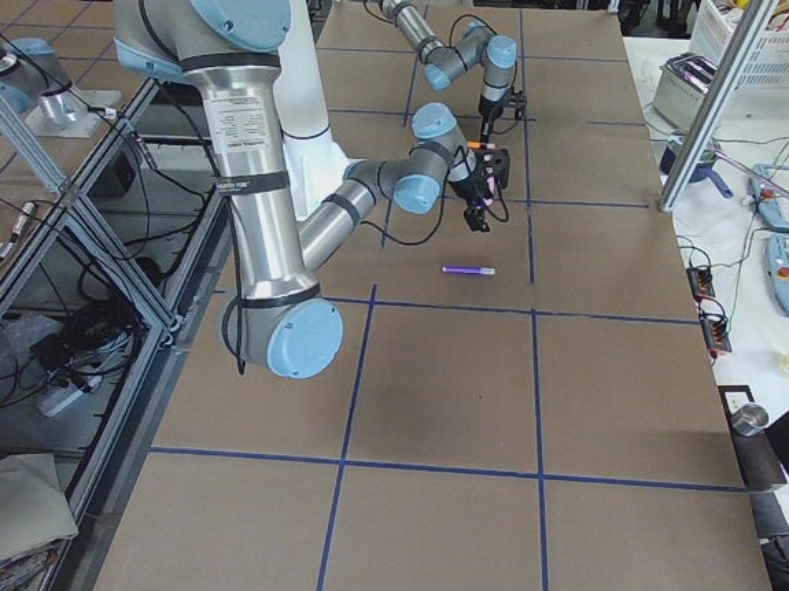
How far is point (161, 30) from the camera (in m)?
0.599
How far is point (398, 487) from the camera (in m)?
0.996
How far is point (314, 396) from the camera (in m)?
1.109
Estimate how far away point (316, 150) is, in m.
1.313
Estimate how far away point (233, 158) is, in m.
0.627
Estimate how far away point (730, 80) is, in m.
1.109
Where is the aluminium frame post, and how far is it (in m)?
(760, 21), 1.010 m
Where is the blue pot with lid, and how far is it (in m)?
(704, 170), 1.603 m
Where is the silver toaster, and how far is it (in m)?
(682, 82), 1.739 m
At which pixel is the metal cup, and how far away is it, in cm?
(748, 418), 109.4 cm
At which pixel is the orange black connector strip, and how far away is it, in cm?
(715, 328), 128.9 cm
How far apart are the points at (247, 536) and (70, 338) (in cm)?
155.1
